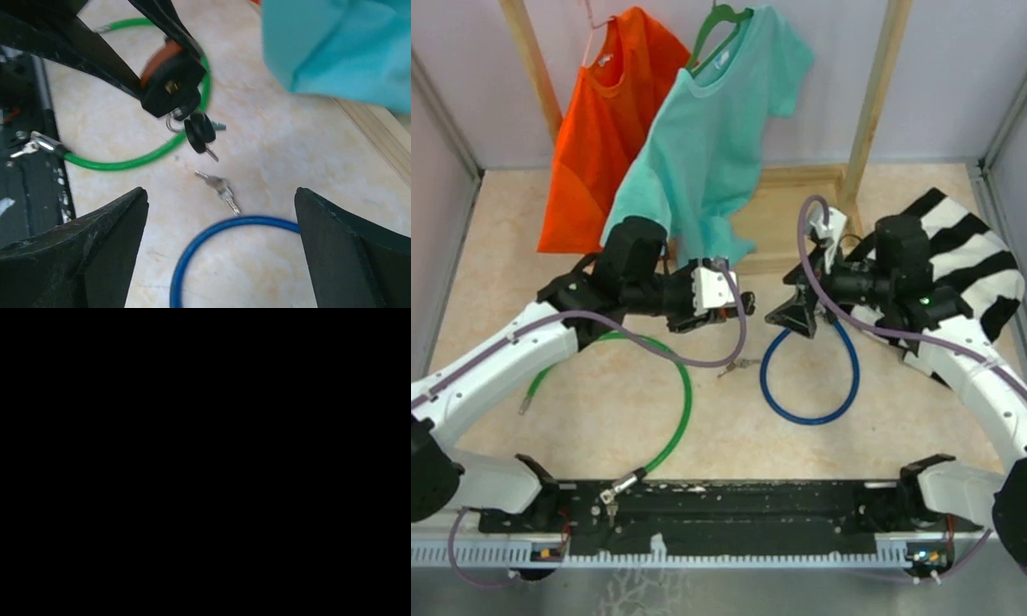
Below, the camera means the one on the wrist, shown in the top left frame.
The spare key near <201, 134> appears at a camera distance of 0.18 metres.
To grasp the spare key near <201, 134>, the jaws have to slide left.
